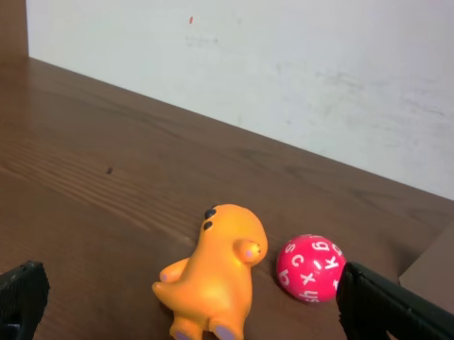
1. Sideways, where's the ball compared to the fingertips (mm)? Return JSON. Count right as positive.
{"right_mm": 115}
2. which way to nudge the arm for the orange toy, left or right
Return JSON.
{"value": "right"}
3. How much reach is still needed along the approach axis to get level with the ball (mm)? Return JSON.
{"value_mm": 146}
4. Robot self-check: advance 150 mm in gripper direction; still short of the orange toy? Return JSON.
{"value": false}
